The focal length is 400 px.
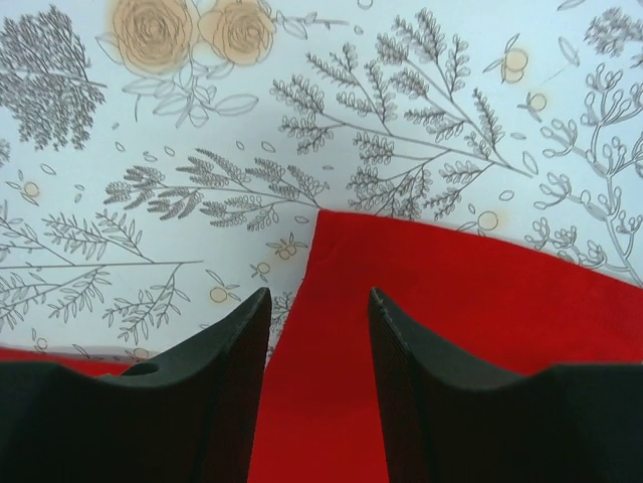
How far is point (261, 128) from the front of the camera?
18.1cm

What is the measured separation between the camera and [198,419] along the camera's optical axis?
6.4 centimetres

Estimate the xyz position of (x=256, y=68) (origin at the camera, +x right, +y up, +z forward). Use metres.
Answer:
(-0.029, 0.079, 0.177)

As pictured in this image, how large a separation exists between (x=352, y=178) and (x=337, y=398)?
0.110m

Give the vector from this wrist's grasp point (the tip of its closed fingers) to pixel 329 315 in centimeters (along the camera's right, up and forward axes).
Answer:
(0.5, -1.5, 4.3)

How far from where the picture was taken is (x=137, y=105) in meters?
0.184

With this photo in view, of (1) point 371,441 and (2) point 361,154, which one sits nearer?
(2) point 361,154

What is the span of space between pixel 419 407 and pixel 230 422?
0.134 ft

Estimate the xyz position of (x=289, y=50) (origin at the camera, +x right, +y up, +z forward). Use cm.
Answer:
(-1.4, 8.6, 17.4)

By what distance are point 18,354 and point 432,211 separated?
0.231 metres

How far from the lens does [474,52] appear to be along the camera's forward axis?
16.8 centimetres

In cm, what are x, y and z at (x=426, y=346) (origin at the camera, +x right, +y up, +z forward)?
(2.4, -2.3, 9.0)

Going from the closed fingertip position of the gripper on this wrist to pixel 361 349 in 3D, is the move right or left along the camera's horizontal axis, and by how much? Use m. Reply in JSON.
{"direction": "right", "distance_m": 0.021}

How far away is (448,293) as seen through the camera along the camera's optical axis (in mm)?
185

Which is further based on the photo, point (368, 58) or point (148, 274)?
point (148, 274)

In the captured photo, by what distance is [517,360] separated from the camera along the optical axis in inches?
7.58

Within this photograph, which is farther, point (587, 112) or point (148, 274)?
point (148, 274)

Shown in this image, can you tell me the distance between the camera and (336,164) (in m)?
0.182

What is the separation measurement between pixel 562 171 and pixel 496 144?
3.2 cm

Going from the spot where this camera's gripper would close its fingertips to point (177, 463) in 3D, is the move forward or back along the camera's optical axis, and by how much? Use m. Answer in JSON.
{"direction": "back", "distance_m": 0.088}

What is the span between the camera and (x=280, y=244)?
0.627 ft

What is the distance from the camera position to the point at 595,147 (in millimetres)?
172

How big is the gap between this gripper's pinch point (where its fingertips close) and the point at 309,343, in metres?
0.055

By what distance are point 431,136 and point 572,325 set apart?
0.112 m

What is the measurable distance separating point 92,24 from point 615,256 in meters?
0.262
